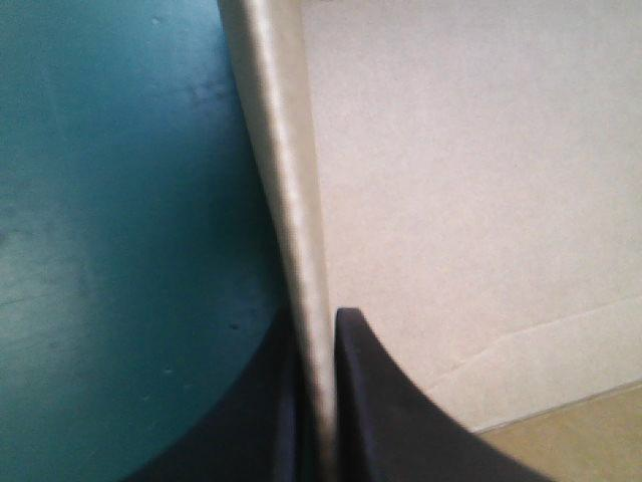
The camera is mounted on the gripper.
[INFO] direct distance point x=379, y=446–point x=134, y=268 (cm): 14.5
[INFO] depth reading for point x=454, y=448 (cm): 6.5
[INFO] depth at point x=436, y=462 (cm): 6.1
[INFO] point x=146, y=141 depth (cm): 18.0
